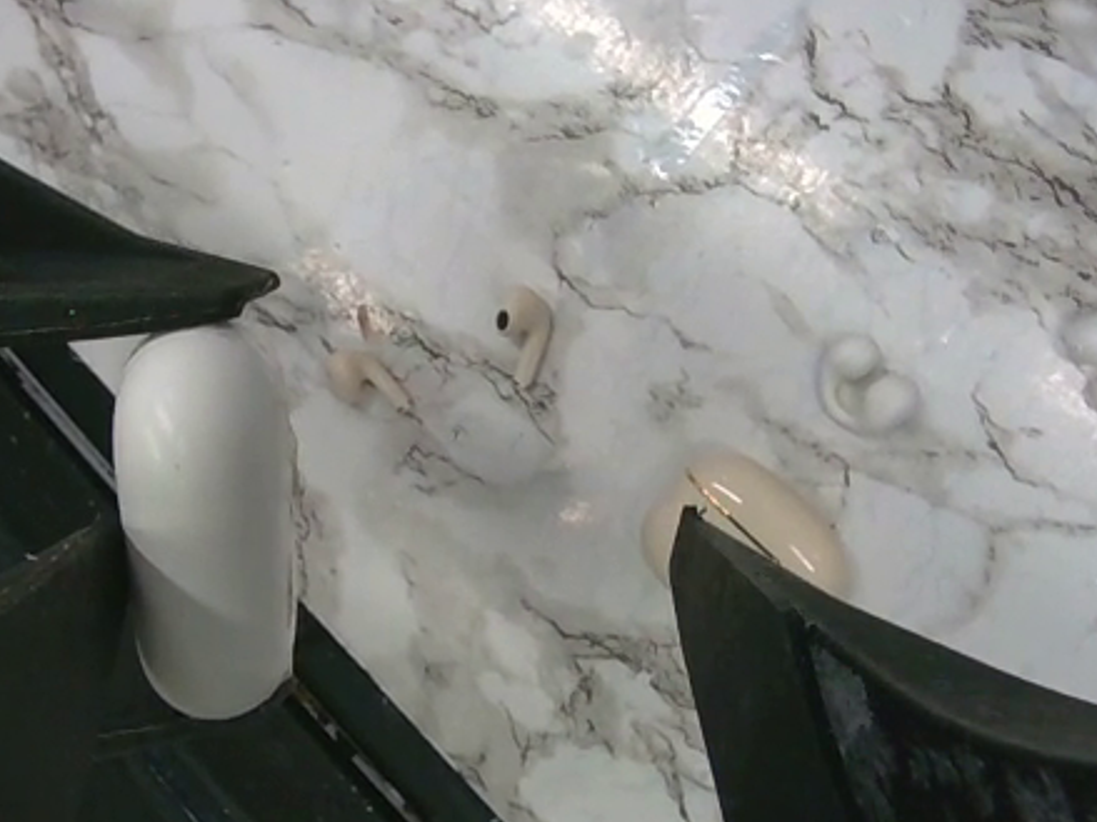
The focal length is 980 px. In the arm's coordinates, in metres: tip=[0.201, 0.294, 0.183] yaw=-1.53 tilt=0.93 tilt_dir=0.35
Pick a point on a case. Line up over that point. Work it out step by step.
Case: pixel (208, 523)
Spot straight below the gripper: (623, 474)
Gap right in the image ≈ -0.021 m
Gap up in the image ≈ 0.005 m (measured parallel to the ground, though from here the point appears below the landing spot)
Image right, in the arm's axes = (cos(yaw), sin(yaw)) = (cos(-1.53), sin(-1.53)) = (0.041, -0.999)
Image up, in the arm's axes = (-sin(yaw), cos(yaw)) = (0.999, 0.041)
Move = gap right · image right + gap up · image up = -0.021 · (0.041, -0.999) + 0.005 · (0.999, 0.041) = (0.004, 0.021) m
New position = tip + move = (0.201, 0.294) + (0.004, 0.021) = (0.205, 0.315) m
Distance to move = √(0.004² + 0.021²) = 0.021 m
Lined up before the move (within 0.02 m)? 0.021 ≥ 0.02, so no
